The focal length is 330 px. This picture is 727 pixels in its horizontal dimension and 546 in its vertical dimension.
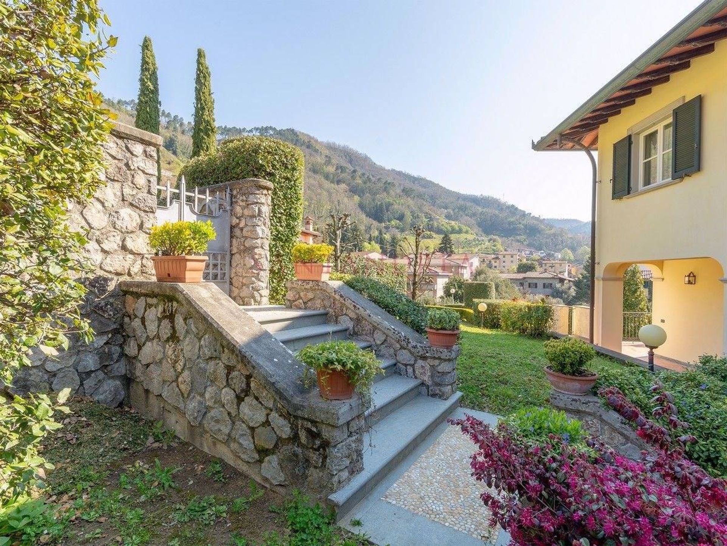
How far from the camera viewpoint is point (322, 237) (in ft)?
54.7

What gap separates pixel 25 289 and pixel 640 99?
9.81 metres

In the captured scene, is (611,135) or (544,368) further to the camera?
(611,135)

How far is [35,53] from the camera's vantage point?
6.04 ft

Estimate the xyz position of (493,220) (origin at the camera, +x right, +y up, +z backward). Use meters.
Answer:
(27.95, 11.19, -70.50)

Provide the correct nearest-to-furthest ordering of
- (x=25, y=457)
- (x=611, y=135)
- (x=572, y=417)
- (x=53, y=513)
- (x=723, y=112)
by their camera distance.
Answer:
(x=25, y=457)
(x=53, y=513)
(x=572, y=417)
(x=723, y=112)
(x=611, y=135)

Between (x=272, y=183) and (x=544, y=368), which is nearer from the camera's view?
(x=544, y=368)

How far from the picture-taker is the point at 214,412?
2828 millimetres

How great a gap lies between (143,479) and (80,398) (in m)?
1.28

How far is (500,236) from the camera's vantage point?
6819 centimetres

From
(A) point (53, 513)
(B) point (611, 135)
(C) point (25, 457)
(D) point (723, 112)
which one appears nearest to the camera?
(C) point (25, 457)

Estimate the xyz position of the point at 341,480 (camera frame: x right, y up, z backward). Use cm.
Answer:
(-16, -152, -240)

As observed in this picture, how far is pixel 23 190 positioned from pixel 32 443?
1414mm

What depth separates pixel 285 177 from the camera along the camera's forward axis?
656cm

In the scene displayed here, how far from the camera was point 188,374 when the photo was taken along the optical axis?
3.01 meters

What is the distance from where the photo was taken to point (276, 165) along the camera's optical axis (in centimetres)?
640

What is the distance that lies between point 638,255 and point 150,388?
8.59m

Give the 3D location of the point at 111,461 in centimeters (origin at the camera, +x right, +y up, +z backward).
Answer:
(-211, -158, -275)

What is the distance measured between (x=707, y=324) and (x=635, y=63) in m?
5.67

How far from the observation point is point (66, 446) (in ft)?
9.11

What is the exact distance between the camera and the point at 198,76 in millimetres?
14766

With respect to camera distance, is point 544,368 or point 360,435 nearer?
point 360,435

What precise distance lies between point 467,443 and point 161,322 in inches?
135
